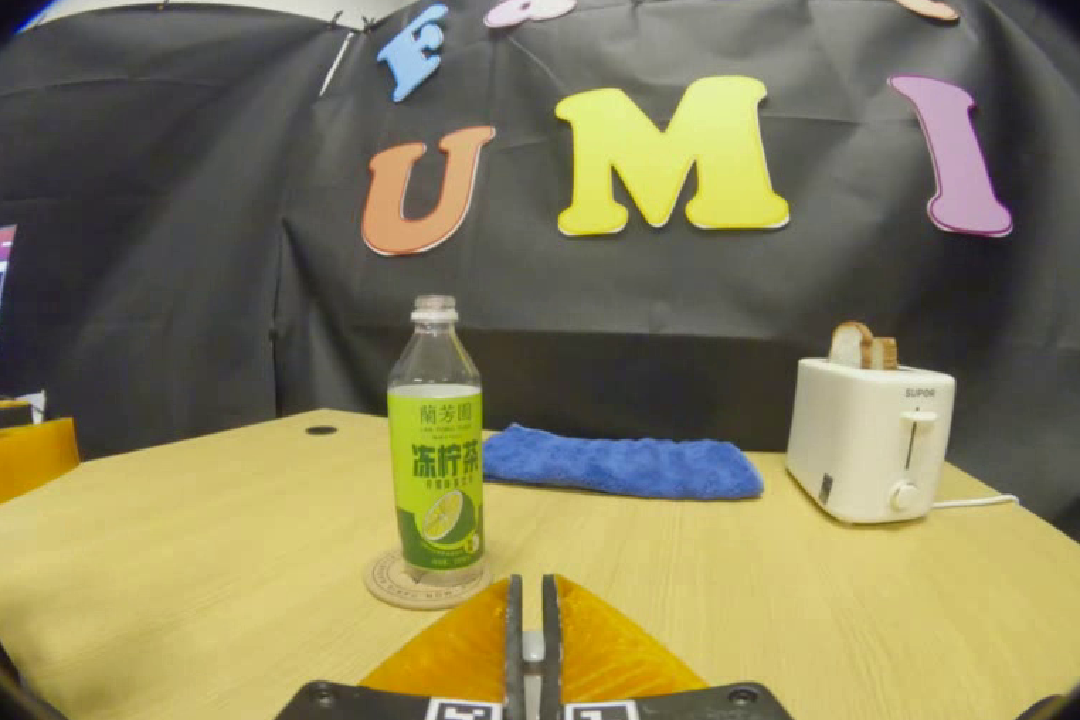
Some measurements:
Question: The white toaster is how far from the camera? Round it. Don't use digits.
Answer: Thirty-two centimetres

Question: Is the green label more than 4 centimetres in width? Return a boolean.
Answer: True

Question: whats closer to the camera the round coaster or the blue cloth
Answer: The round coaster

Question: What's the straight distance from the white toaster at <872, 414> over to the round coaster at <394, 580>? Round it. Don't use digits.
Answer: Forty-one centimetres

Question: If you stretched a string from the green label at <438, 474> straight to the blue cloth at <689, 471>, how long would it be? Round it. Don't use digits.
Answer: Thirty-three centimetres

